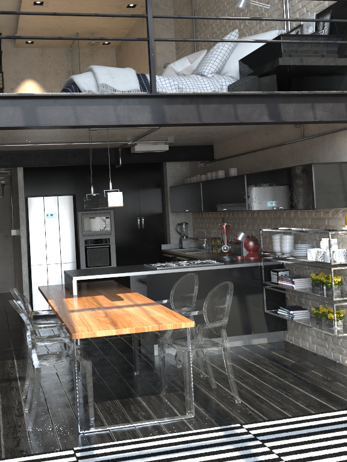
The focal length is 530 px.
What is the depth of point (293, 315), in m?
5.585
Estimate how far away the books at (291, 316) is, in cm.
559.7
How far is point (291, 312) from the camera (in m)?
5.587
